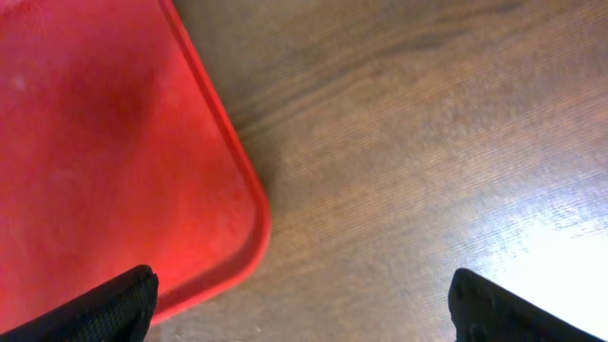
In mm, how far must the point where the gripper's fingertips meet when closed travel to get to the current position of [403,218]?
132

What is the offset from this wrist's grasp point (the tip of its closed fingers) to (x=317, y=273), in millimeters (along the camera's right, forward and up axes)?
(12, 119, -37)

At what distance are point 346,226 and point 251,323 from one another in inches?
3.84

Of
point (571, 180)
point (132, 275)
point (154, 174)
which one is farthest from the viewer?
point (154, 174)

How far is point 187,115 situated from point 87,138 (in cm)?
8.8

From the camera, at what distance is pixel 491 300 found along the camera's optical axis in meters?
0.074

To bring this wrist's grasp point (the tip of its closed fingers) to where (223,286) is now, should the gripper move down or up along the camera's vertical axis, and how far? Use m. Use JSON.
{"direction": "down", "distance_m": 0.049}

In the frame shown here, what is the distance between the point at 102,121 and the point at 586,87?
346mm

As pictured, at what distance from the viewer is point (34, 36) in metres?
0.261

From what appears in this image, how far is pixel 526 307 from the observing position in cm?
6.7

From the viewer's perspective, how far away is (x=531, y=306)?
0.068 metres

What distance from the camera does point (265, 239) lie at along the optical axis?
0.716 ft

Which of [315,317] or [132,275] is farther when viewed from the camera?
[315,317]

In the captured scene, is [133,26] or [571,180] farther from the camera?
[133,26]

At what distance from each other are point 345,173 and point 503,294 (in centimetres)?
14.5

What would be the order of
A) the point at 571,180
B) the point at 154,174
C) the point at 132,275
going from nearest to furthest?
the point at 132,275
the point at 571,180
the point at 154,174

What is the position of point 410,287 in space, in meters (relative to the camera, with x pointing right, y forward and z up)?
(0.073, 0.204, -0.078)

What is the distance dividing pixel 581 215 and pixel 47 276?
0.389m

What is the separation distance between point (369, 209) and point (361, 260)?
0.035 m

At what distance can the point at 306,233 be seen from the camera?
0.217 meters

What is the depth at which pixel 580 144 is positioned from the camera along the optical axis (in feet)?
0.633

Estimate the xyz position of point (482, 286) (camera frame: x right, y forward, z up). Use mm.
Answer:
(47, 79, -30)

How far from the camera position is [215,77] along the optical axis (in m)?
0.235

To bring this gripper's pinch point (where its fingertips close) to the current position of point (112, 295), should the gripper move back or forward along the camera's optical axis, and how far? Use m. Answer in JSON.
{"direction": "back", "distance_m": 0.020}

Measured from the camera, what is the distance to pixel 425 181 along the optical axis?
0.207 m

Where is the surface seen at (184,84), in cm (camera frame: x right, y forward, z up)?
(-9.0, 23.7, 6.6)

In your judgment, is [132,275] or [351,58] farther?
[351,58]
